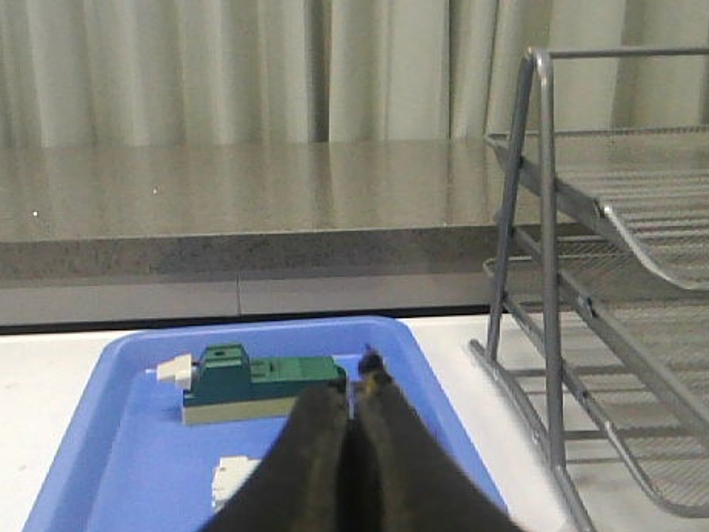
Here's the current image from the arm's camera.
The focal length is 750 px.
Range to pixel <589, 397>? Roughly is fine.
=> I'd say 45 cm.
Pixel <329, 49> — depth? Roughly is fine.
=> Somewhere near 127 cm.
Of pixel <469, 237> and pixel <503, 96>, which has the smaller depth?
=> Pixel <469, 237> sits closer.
What's the distance to pixel <312, 76> from the camera position? Roughly is fine.
=> Roughly 128 cm from the viewpoint.
